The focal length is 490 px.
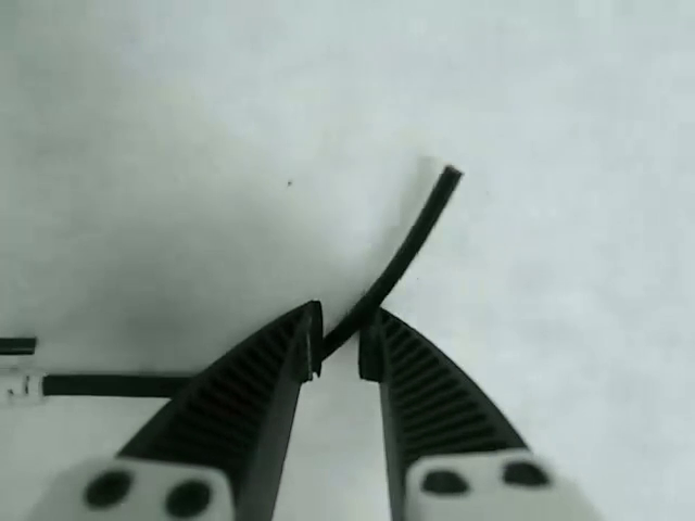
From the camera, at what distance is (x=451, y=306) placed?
113 mm

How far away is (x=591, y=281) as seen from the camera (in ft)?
0.36

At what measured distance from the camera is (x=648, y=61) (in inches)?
3.59

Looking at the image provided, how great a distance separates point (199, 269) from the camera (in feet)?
0.37

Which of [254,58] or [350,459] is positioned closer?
[254,58]

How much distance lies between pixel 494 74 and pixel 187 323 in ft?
0.29

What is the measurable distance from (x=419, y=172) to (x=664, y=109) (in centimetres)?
4.7

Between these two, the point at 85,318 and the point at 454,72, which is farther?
the point at 85,318

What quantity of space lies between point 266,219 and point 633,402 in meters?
0.10

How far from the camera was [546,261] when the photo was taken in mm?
107

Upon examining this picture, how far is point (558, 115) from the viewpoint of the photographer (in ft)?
0.31

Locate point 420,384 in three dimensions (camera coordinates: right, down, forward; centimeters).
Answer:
(1.6, 2.6, 9.8)

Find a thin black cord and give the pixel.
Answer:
(407,244)

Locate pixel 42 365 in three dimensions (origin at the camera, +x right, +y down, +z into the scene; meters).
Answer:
(-0.077, 0.029, 0.127)

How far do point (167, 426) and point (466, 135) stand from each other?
7.8 cm

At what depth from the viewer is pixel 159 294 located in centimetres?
11.7

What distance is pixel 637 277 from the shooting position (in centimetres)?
10.8
